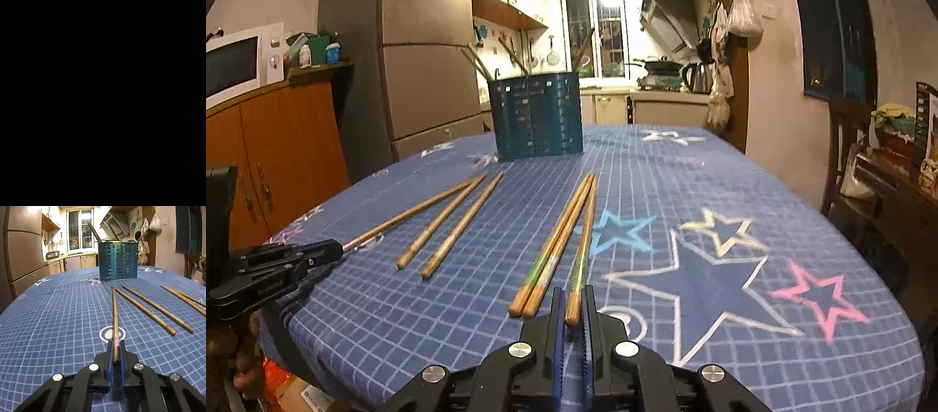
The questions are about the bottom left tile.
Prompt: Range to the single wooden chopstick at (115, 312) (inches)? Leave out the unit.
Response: 7.7

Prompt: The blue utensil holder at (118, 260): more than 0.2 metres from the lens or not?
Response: yes

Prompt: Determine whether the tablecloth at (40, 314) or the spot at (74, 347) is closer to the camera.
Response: spot at (74, 347)

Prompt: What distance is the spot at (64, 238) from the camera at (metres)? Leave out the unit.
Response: 2.766

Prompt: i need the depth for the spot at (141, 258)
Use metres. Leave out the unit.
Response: 1.392

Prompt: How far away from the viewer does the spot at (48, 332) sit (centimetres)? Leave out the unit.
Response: 17.4

